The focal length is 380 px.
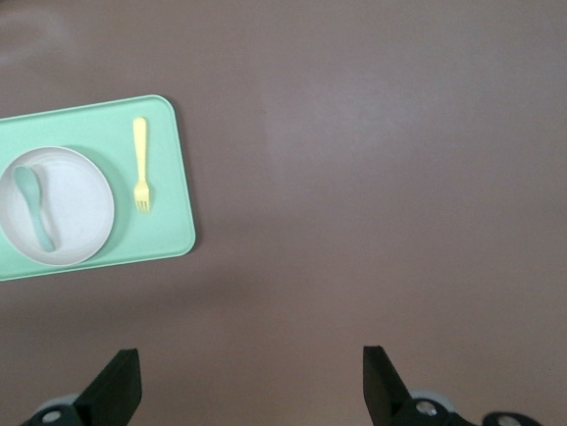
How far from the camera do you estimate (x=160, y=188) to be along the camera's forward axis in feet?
2.06

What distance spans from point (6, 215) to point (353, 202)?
0.58m

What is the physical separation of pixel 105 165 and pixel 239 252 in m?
0.27

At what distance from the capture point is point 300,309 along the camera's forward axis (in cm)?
65.4

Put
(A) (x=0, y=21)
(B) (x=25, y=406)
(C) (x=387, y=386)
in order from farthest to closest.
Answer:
(B) (x=25, y=406) > (A) (x=0, y=21) > (C) (x=387, y=386)

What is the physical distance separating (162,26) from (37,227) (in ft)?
1.29

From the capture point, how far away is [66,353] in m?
0.67

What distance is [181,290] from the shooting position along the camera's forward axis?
652 mm

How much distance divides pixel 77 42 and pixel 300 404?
0.72 m

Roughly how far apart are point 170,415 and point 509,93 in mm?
799

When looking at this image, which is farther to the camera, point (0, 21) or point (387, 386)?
point (0, 21)

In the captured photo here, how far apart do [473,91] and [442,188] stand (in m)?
0.16

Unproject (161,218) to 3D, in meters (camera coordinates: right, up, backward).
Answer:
(-0.205, -0.009, -0.634)

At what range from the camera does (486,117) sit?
0.61 metres

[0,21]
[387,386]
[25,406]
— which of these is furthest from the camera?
[25,406]

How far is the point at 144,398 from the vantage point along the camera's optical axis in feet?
2.22

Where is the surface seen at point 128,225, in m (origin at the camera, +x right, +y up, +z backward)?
(-0.263, -0.021, -0.635)

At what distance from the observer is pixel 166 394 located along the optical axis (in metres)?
0.68

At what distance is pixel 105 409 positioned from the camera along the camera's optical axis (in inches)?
4.61

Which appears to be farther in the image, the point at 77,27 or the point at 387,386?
the point at 77,27

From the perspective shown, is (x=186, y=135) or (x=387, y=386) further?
(x=186, y=135)

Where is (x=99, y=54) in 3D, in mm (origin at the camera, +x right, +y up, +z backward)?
(-296, 255, -603)

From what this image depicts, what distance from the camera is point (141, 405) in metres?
0.68
